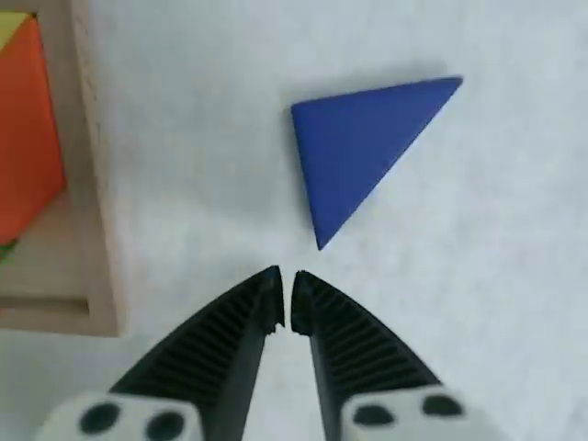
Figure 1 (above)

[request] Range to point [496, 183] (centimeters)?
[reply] 13.4 centimeters.
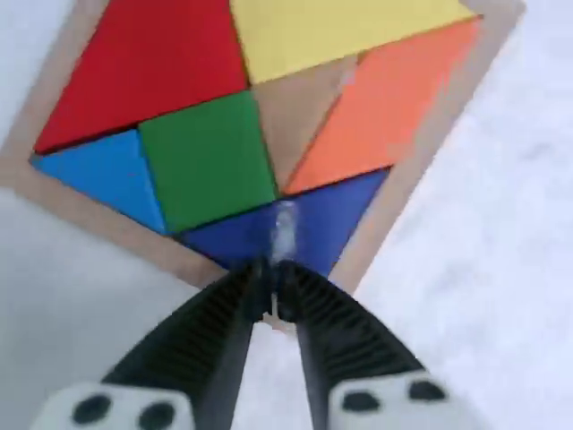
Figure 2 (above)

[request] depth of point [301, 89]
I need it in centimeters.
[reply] 13.2 centimeters.
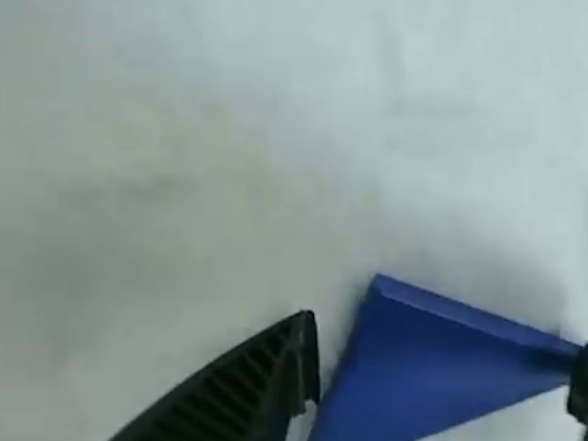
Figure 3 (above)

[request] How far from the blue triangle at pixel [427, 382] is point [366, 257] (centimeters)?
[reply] 2.9 centimeters.
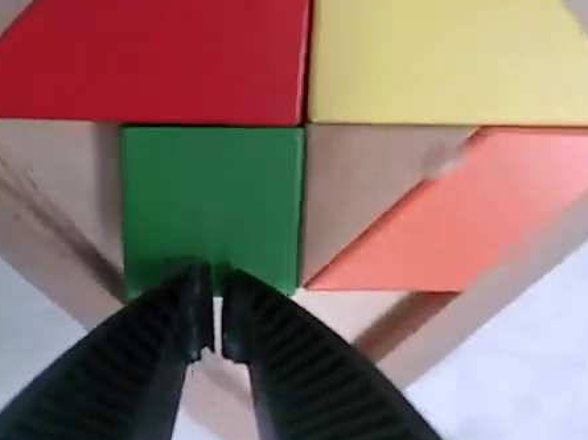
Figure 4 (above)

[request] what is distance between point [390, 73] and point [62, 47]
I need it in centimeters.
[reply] 6.6 centimeters.
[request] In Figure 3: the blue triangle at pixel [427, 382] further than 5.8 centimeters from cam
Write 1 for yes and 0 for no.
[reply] 1
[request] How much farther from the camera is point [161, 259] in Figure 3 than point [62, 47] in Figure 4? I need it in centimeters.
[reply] 2.6 centimeters.
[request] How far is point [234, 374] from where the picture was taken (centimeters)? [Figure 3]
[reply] 10.7 centimeters.
